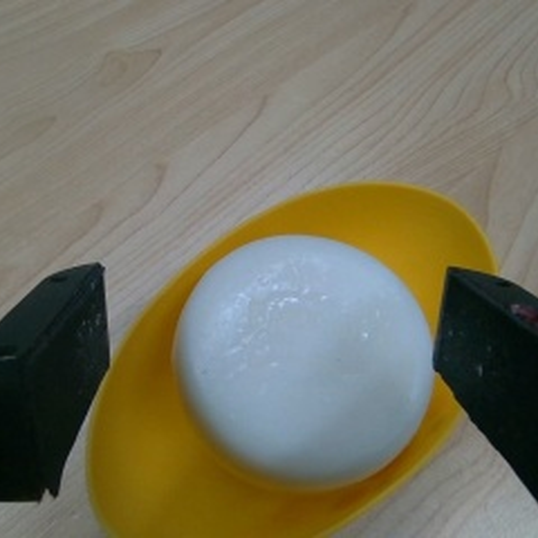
The real-world width of the white ball is close to 6.0cm.
The picture puts the white ball at a depth of 11.3cm.
The distance between the lens and the yellow dish is 12.4cm.
